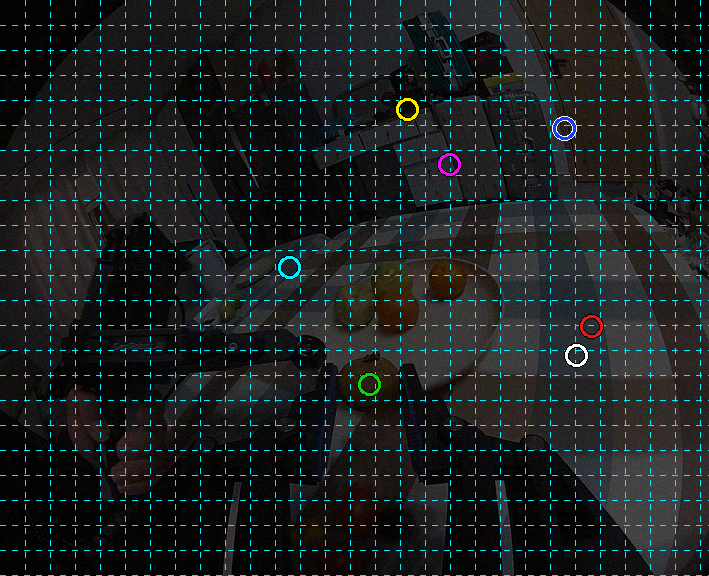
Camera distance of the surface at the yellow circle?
The camera is 5.7 feet from the surface at the yellow circle.
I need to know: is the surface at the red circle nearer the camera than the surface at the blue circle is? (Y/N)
Y
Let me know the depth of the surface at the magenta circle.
Roughly 5.9 feet from the viewpoint.
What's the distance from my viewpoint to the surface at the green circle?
0.4 feet, roughly.
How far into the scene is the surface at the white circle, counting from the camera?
I'd say 0.7 feet.
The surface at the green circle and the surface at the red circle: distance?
Somewhere around 0.8 feet.
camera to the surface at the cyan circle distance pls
Depth: 3.6 feet.
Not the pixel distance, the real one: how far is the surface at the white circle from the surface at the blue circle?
9.4 feet or so.
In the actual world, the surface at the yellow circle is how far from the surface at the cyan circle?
Approximately 5.5 feet.
